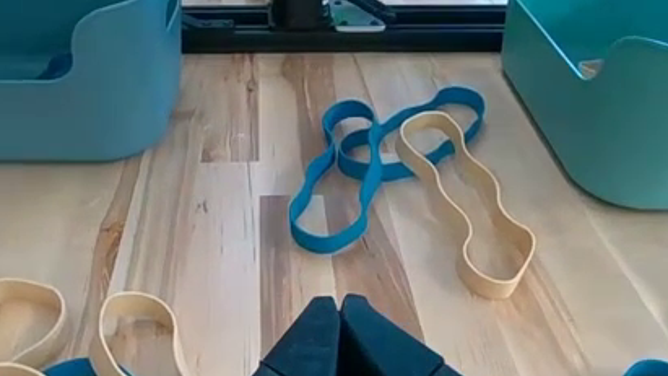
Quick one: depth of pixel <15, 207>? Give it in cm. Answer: about 33.6 centimetres
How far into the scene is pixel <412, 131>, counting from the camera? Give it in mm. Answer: about 418 millimetres
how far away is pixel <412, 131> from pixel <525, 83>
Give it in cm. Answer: about 11.9 centimetres
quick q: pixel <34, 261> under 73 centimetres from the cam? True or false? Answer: true
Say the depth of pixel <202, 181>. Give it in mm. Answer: about 372 millimetres
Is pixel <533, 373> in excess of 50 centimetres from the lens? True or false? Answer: false
